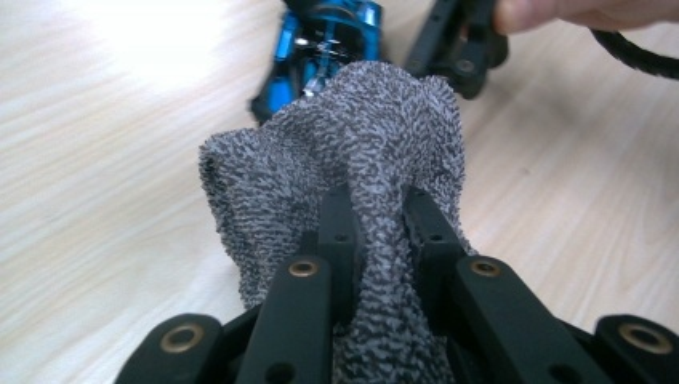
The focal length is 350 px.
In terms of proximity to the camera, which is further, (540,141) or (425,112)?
(540,141)

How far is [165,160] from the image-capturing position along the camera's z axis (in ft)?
0.614

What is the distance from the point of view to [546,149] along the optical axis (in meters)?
0.234

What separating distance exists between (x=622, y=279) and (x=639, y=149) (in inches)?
4.36

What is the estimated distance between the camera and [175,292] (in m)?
0.158

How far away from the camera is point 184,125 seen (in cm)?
19.9

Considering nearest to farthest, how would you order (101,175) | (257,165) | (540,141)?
(257,165) < (101,175) < (540,141)

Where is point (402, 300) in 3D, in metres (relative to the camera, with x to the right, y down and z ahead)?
(0.013, 0.021, 0.068)

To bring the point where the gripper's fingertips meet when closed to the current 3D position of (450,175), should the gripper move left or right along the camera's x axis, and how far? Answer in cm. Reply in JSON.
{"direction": "right", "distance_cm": 2.2}

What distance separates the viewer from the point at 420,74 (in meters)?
0.149

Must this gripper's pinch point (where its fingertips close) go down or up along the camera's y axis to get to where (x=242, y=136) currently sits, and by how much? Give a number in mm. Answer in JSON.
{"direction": "up", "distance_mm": 22}

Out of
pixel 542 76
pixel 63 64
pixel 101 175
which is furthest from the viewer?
pixel 542 76

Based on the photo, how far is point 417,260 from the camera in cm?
7.0

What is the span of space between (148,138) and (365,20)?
0.154 m

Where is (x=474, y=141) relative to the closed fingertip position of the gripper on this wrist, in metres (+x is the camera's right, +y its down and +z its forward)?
(0.079, -0.039, 0.115)

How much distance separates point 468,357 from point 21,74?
26.5 cm

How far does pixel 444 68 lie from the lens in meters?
0.147

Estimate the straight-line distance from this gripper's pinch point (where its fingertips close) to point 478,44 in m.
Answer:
0.091

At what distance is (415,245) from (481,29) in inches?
4.55

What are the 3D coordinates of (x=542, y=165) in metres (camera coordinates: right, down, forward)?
(0.134, -0.017, 0.227)

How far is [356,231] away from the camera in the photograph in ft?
0.243

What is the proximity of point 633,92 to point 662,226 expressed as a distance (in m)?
0.123

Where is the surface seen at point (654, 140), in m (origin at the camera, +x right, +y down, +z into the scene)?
(0.235, -0.038, 0.256)

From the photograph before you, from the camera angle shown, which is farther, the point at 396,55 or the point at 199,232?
the point at 396,55

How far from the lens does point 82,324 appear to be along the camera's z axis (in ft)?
0.481

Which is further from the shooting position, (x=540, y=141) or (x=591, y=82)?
(x=591, y=82)

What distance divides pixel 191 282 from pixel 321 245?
0.117 meters
